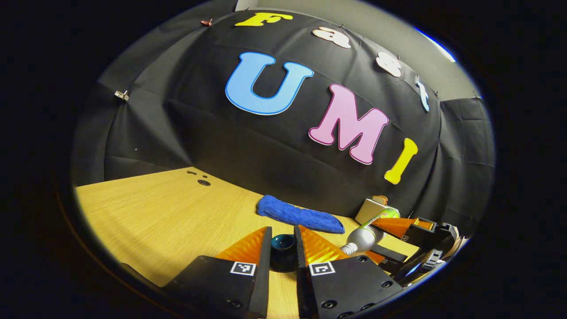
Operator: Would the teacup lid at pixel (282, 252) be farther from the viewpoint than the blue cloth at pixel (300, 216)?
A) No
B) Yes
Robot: A) No
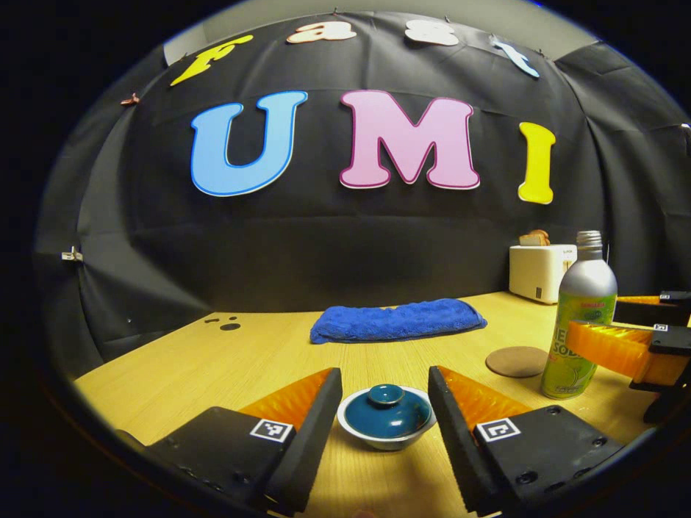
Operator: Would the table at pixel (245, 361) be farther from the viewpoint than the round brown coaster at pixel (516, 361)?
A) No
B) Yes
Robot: B) Yes
